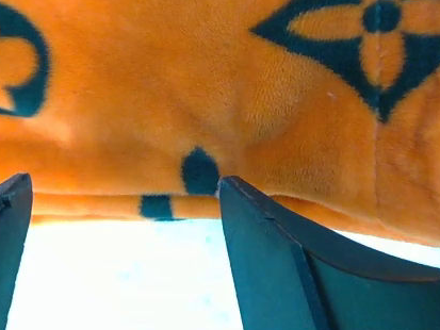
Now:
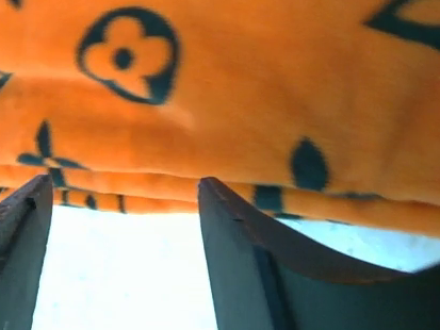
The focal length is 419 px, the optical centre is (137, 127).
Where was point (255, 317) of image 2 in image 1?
on the gripper
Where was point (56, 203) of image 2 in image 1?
out of view
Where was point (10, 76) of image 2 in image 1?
out of view
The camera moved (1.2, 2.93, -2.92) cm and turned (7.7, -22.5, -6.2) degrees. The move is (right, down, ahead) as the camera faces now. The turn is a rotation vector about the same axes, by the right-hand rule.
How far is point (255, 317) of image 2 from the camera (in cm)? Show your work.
Match in image 1: it moves with the camera, so can't triangulate
Depth by eye ≈ 8.3 cm
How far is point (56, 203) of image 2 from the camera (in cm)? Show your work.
Match in image 1: out of view, so can't triangulate
Depth by eye ≈ 30.3 cm
